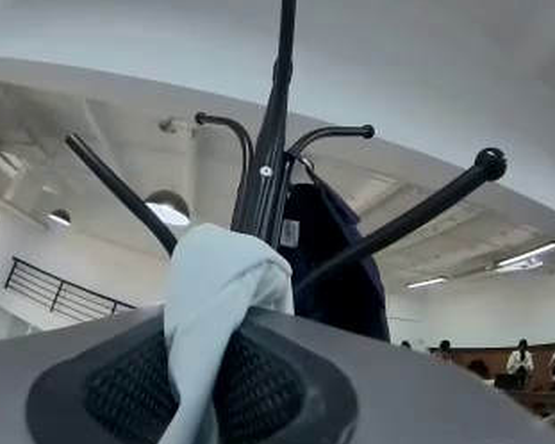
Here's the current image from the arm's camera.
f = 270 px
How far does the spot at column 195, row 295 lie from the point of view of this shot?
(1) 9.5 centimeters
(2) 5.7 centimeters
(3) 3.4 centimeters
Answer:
1
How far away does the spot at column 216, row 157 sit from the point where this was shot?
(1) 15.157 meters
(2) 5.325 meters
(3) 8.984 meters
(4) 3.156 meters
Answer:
4
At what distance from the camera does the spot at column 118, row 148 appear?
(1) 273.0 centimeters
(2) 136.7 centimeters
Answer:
1
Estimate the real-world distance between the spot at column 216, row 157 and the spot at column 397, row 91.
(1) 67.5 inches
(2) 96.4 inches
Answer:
2
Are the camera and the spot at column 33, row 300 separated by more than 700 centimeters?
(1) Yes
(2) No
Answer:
2
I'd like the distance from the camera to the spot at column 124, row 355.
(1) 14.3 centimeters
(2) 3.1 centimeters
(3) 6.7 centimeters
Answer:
3
